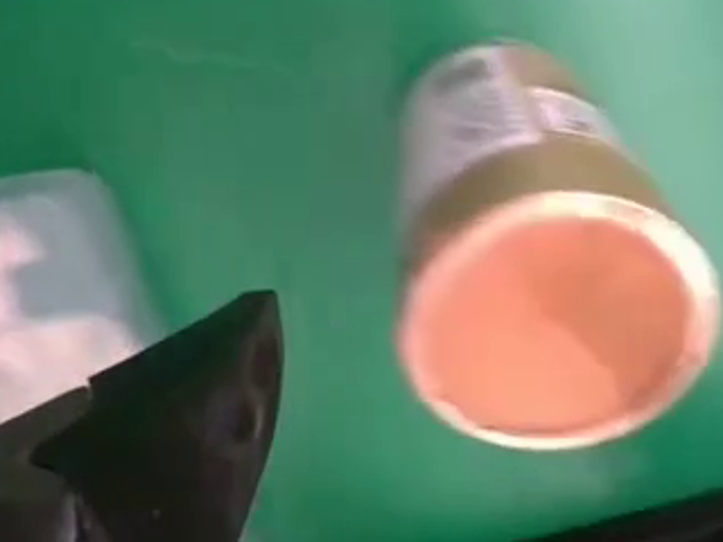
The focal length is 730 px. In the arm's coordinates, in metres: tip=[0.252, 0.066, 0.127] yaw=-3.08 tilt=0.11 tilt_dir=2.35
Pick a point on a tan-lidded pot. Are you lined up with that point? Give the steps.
Tan-lidded pot: at (550, 267)
Spot straight below the gripper: (511, 231)
Gap right in the image ≈ 0.007 m
Gap up in the image ≈ -0.009 m
Image right, in the arm's axes = (cos(yaw), sin(yaw)) = (cos(-3.08), sin(-3.08)) = (-0.998, -0.062)
Image up, in the arm's axes = (-sin(yaw), cos(yaw)) = (0.062, -0.998)
Move = gap right * image right + gap up * image up = 0.007 * (-0.998, -0.062) + (-0.009) * (0.062, -0.998) = (-0.008, 0.009) m
Goal = tip + move = (0.252, 0.066) + (-0.008, 0.009) = (0.244, 0.075) m
Distance to move = sqrt((-0.008)^2 + 0.009^2) = 0.012 m
Lined up (within 0.02 m)? 0.012 < 0.02, so yes
